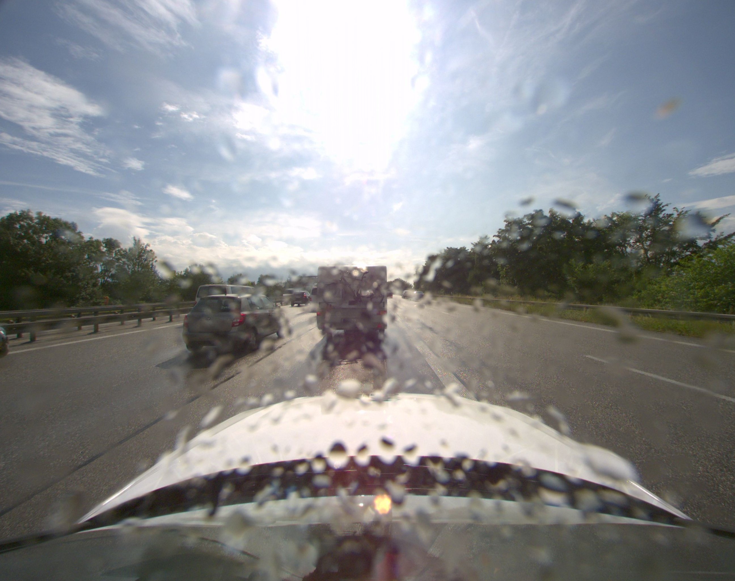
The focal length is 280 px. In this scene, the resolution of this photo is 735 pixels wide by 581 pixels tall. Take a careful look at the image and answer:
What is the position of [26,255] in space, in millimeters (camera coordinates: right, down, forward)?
(-36859, -3522, 29259)

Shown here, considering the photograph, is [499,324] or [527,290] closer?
[499,324]

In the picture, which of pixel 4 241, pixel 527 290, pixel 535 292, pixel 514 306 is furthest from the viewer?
pixel 4 241

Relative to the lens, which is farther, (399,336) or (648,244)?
(648,244)

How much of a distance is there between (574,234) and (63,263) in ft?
170

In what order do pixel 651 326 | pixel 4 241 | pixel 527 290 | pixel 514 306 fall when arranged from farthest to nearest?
pixel 4 241 → pixel 527 290 → pixel 514 306 → pixel 651 326

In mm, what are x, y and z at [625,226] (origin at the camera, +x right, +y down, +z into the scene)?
(22048, -5349, 23942)

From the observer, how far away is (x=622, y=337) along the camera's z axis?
28.4 feet

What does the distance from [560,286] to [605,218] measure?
374 inches

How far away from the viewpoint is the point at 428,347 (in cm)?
719

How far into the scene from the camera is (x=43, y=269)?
29.4 m

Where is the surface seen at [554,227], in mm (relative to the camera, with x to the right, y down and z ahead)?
(15849, -5226, 23971)

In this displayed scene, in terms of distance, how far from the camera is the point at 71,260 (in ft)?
101

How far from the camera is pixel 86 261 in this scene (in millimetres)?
35601

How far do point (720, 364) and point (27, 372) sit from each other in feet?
45.0

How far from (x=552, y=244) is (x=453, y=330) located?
19.1 m

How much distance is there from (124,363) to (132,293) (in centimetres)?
4739

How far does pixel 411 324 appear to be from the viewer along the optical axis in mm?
12702

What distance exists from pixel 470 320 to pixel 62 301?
138 ft

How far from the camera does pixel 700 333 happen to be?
8.65m

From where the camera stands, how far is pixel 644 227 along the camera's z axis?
24183 mm

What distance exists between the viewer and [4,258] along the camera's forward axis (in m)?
28.4

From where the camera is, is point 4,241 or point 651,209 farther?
point 4,241
